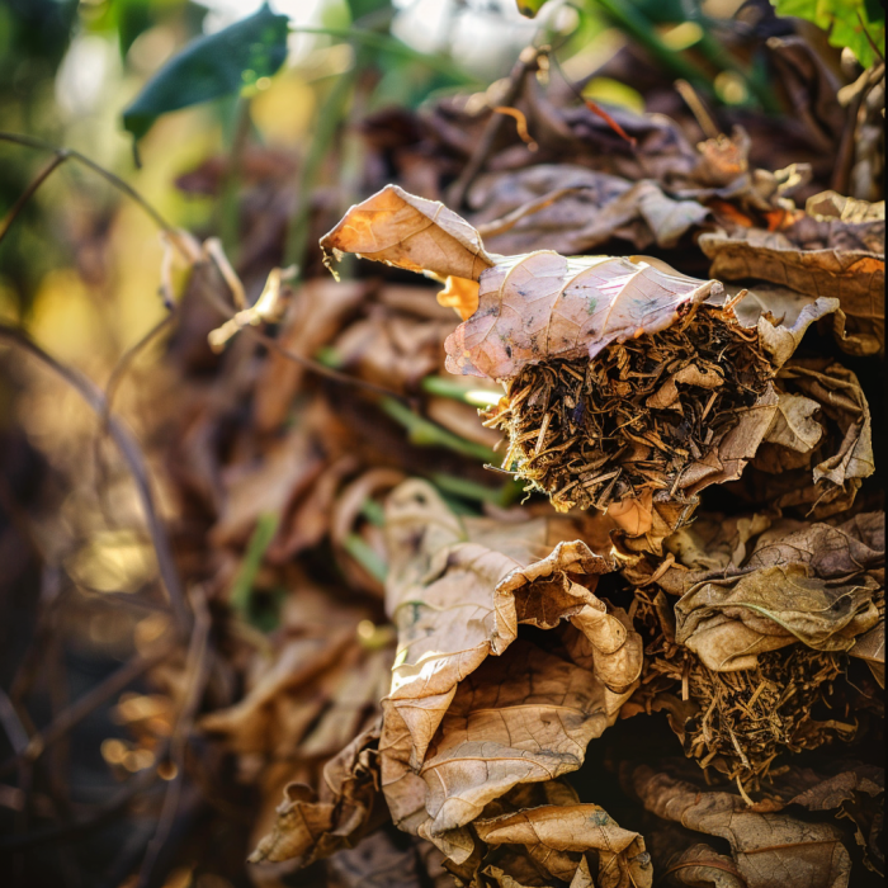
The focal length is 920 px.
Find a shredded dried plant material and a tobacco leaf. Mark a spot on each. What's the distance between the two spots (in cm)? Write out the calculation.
Shredded dried plant material: pixel (631, 412), depth ~ 29.9 cm
Tobacco leaf: pixel (519, 288), depth ~ 30.4 cm
Gap in the image plane ~ 5.5 cm
Depth gap = 30.4 - 29.9 = 0.5 cm
Total distance = sqrt(gap in the image plane**2 + depth gap**2) = sqrt(5.5**2 + 0.5**2) = 5.5 cm
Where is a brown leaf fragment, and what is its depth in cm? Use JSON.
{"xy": [461, 641], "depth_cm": 32.3}
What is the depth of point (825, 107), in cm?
44.3
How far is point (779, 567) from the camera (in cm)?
31.5
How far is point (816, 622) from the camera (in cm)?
30.3
